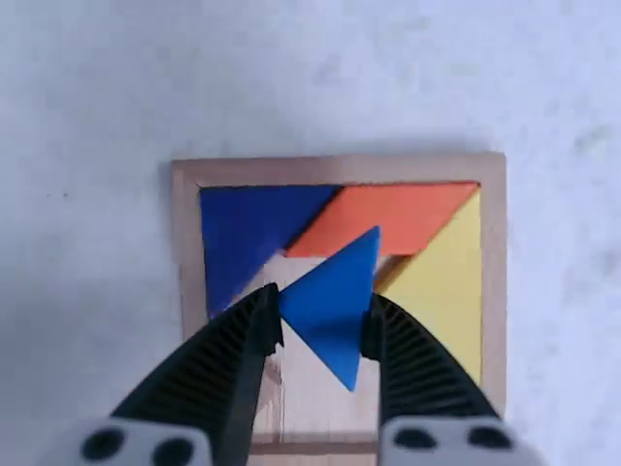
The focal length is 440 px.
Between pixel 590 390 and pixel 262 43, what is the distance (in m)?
0.186

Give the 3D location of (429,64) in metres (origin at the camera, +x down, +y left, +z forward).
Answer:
(-0.060, -0.038, 0.156)

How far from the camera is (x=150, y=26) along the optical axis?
0.149 m

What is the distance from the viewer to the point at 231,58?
15.2 cm

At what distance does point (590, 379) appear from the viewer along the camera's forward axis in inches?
7.00

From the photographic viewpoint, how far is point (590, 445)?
18.2cm

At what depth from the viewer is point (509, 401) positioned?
0.582ft

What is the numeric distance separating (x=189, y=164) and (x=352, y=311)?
77 mm

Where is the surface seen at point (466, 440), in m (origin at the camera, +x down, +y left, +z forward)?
(0.035, -0.024, 0.073)

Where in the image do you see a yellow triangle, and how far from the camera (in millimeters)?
(447, 282), 159 millimeters

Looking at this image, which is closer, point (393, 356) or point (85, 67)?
point (393, 356)

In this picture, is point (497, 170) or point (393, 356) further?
point (497, 170)

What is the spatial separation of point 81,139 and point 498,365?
172 mm

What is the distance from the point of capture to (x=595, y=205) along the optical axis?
167mm

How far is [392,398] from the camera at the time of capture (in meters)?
0.086

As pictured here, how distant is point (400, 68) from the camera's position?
15.6 centimetres

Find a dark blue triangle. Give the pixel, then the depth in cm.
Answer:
[244, 238], 15.5 cm

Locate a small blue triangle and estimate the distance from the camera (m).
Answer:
(330,300), 0.118 m

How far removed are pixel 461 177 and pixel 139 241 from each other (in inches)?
4.64

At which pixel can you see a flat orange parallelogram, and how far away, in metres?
[392,214], 0.154 metres
